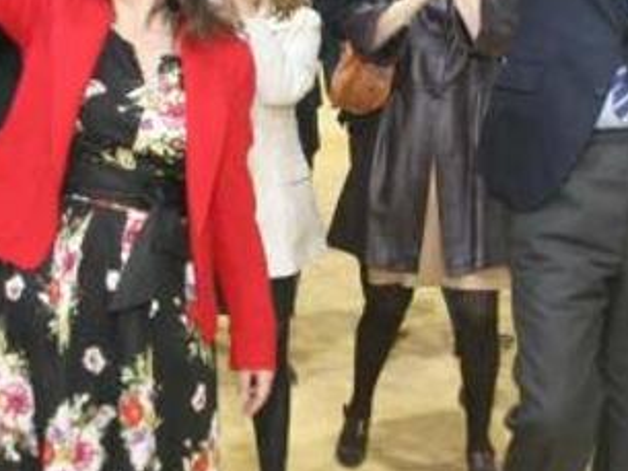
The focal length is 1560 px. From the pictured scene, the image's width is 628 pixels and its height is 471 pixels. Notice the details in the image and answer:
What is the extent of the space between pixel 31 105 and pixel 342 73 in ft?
5.56

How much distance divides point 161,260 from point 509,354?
3585 mm

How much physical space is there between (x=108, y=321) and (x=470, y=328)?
185 cm

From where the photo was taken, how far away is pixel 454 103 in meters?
4.49

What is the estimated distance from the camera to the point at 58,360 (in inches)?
113

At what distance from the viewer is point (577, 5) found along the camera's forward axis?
335 cm

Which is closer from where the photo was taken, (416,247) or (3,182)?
(3,182)

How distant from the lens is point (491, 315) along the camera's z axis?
4540 mm

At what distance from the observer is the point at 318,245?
432 cm

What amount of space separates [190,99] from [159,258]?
30 centimetres

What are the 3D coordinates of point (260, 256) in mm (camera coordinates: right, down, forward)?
(-106, 40, 3105)

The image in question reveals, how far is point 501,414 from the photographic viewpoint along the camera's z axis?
5.47 m

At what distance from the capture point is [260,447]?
4.24m

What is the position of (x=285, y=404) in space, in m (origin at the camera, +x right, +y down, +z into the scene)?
(-0.08, 0.45, 4.20)

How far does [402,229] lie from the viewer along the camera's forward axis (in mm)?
4520

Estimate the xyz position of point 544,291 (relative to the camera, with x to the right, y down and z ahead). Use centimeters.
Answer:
(50, 12, 338)

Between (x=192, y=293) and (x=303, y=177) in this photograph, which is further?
(x=303, y=177)

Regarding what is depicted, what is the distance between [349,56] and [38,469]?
1888mm

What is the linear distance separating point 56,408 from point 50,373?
65 millimetres

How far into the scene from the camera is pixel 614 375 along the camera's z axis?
348 centimetres

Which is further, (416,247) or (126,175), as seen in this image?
(416,247)
